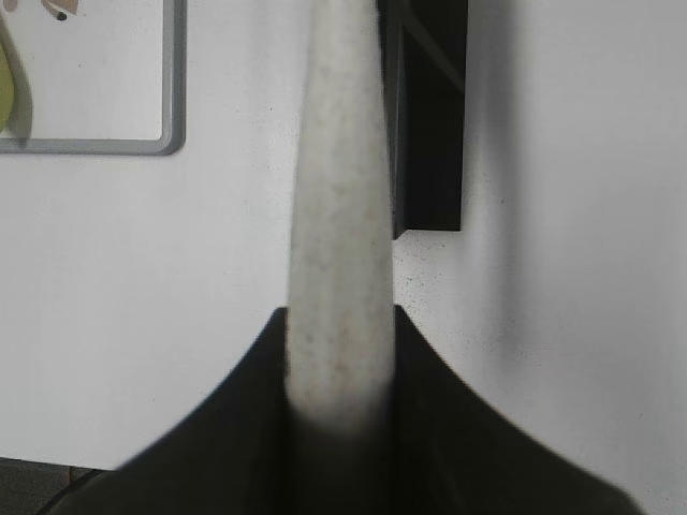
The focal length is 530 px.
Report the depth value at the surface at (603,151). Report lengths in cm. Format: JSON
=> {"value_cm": 29.2}
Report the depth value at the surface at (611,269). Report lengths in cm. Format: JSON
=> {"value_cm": 29.5}
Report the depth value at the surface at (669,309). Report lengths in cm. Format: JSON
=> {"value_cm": 29.1}
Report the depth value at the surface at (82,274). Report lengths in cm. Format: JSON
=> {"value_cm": 33.9}
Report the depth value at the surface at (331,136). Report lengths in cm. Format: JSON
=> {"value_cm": 9.1}
